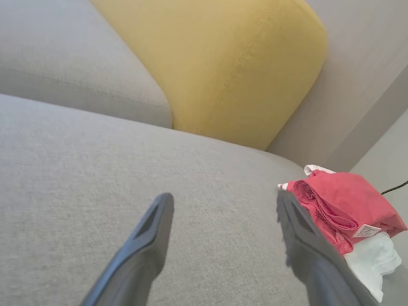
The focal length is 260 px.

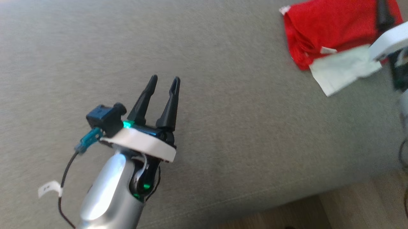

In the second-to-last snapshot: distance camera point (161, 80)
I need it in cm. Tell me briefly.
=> Around 73.7 cm.
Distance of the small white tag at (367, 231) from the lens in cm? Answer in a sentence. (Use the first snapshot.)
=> Its depth is about 31.7 cm.
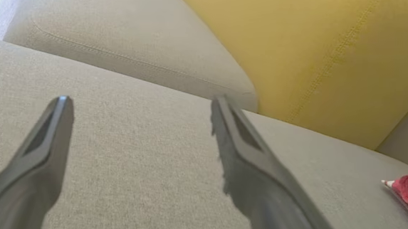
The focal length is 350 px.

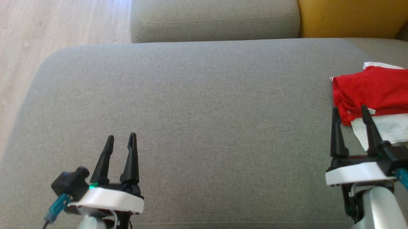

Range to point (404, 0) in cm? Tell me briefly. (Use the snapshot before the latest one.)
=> 73.7 cm.
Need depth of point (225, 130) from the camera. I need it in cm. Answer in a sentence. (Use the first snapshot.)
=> That's 66.5 cm.
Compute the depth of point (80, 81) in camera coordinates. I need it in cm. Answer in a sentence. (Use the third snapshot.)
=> The camera is 41.4 cm from point (80, 81).
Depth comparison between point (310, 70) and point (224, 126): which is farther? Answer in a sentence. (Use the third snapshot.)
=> I think point (310, 70).
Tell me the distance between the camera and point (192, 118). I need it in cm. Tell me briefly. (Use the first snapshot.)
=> Estimated at 64.4 cm.
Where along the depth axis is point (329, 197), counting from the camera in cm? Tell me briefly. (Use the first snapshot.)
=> 33.7 cm, roughly.
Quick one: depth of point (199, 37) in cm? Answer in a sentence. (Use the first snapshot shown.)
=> I'd estimate 64.4 cm.
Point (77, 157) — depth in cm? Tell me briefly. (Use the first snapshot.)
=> Roughly 23.7 cm.
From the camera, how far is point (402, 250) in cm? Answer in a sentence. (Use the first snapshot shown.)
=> It's roughly 69.6 cm from the lens.
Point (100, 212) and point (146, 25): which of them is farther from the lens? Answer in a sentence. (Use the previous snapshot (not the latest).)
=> Point (146, 25), it's more distant.
